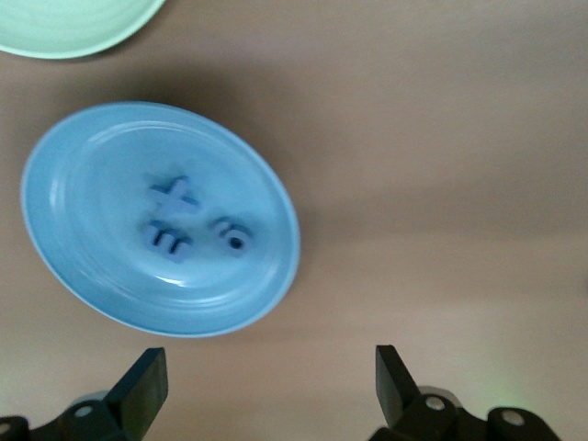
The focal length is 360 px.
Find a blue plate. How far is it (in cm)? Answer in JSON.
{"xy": [158, 216], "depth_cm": 26.9}
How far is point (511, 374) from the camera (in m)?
0.35
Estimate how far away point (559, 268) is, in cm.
28.6
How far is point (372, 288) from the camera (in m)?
0.30
